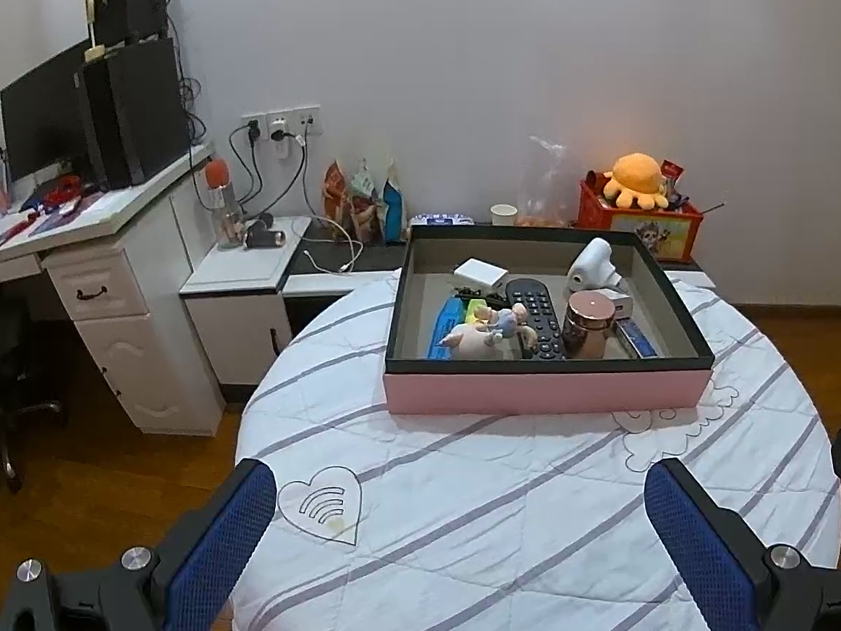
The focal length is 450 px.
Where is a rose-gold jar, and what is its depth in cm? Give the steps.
Position in the image: (589, 316)
Edges: (563, 319), (606, 331)
Apparent size = sqrt((606 - 563)^2 + (331 - 319)^2) = 45 px
Real size ≈ 4.2 cm
Distance from the camera = focal length * real size / apparent size = 450 * 4.2 / 45 = 42.0 cm
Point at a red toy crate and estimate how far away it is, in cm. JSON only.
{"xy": [666, 230], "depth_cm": 114.3}
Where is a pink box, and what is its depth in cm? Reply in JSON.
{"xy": [669, 381], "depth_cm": 35.1}
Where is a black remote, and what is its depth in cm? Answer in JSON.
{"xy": [541, 309], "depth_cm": 44.3}
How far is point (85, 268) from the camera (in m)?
0.778
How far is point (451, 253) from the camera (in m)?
0.534
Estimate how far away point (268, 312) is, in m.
1.090
